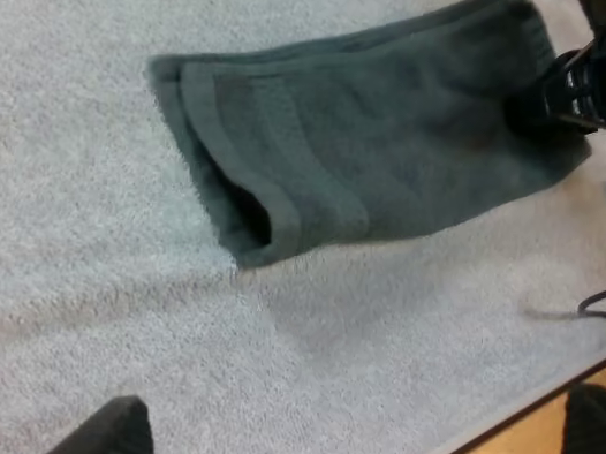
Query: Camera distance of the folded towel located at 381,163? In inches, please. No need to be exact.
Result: 18
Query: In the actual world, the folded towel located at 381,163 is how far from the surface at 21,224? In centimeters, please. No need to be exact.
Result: 23
